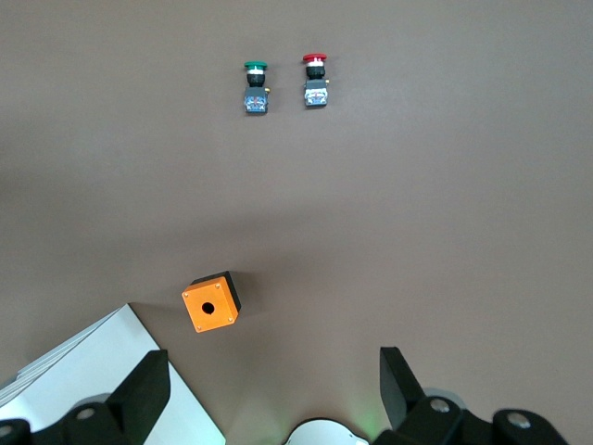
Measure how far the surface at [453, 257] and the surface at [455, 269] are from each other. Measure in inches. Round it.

1 in

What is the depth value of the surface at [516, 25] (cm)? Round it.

56 cm

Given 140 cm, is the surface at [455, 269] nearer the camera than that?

yep

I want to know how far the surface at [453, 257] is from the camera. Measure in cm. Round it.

64 cm

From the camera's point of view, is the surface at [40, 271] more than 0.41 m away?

yep

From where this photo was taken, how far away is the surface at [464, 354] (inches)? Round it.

27 in

